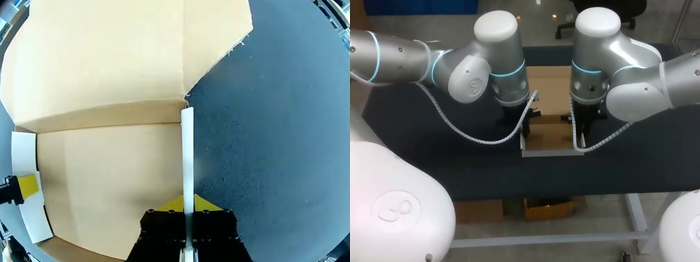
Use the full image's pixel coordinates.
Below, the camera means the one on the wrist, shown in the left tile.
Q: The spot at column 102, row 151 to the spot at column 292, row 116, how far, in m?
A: ~0.180 metres
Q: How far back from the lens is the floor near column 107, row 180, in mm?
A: ~111 millimetres
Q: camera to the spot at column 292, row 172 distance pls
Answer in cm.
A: ~10.1 centimetres
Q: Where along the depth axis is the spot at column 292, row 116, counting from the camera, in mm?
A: ~107 millimetres
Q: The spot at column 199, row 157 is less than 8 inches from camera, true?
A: Yes
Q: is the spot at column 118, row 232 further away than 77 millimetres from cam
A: Yes
